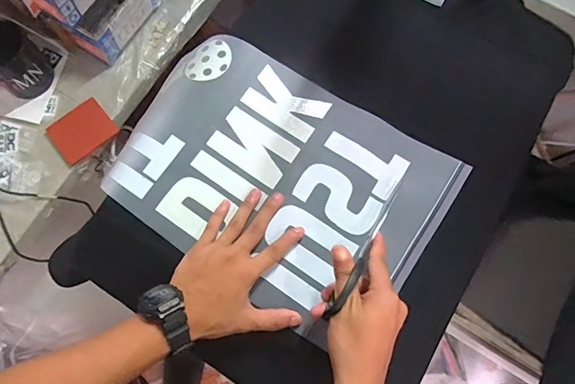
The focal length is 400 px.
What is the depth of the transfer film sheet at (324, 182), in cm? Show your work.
Opposite edges: (151, 102), (414, 265)
Actual size ≈ 37.8 cm
Size in the image = √((414 - 151)² + (265 - 102)²) = 309 px
Distance = focal length × actual size / size in the image = 400 × 37.8 / 309 = 48.9 cm
